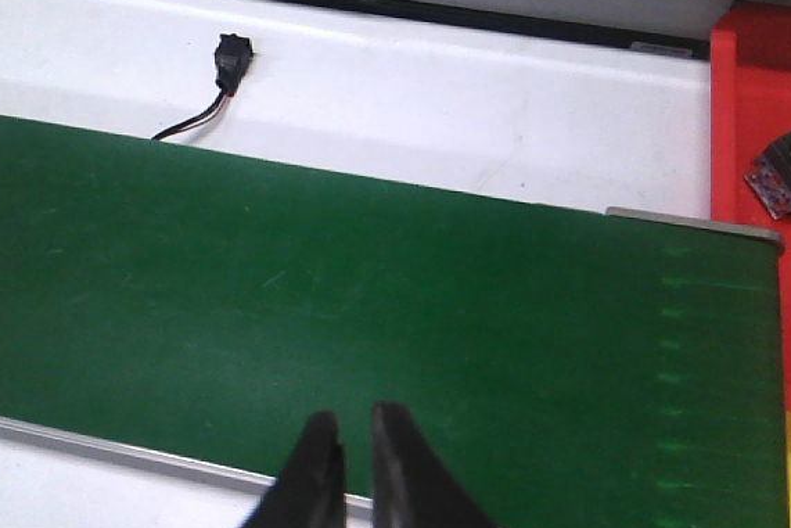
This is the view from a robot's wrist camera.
finger alignment to the small black connector at [233, 56]: Left 0.082 m; up 0.048 m.
L/R of the red tray at [757, 38] w.r.t. gripper: Right.
forward gap from the jaw tips along the approach axis to the small black connector at [233, 56]: 0.367 m.
